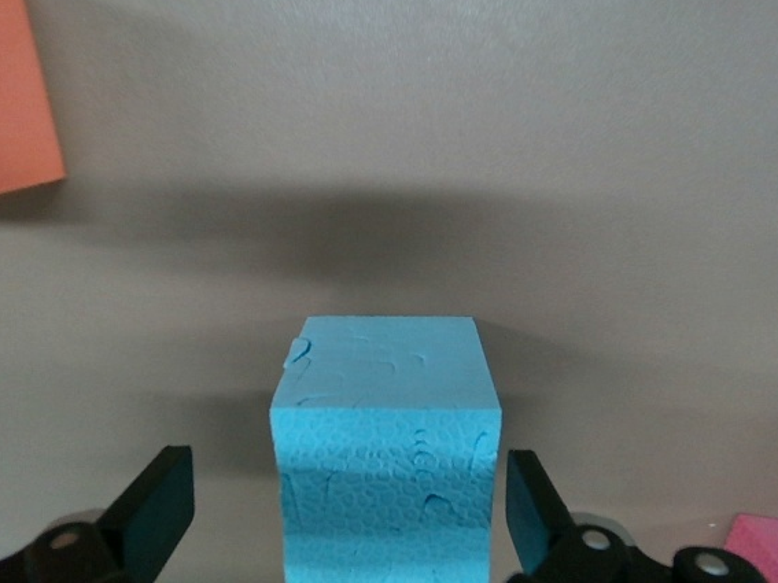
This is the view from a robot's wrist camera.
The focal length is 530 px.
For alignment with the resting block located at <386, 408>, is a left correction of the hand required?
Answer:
no
